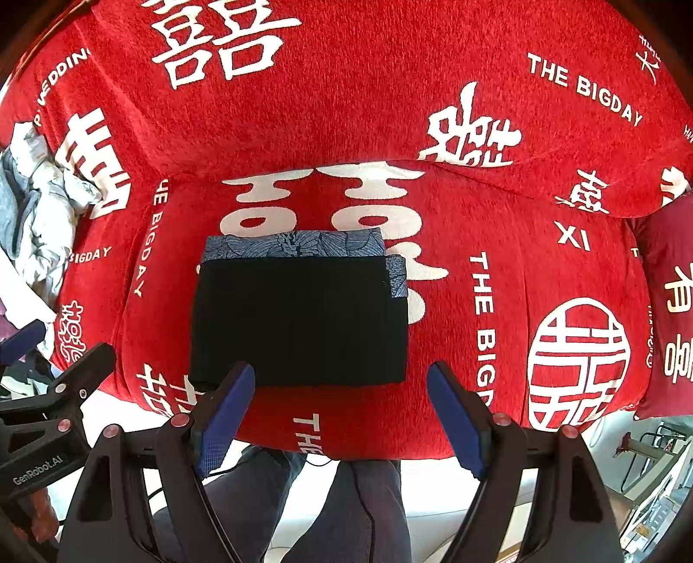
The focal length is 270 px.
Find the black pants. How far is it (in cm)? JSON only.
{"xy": [301, 321], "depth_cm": 32.3}
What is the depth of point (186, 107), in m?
0.312
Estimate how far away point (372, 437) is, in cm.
36.5
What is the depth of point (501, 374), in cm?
36.0
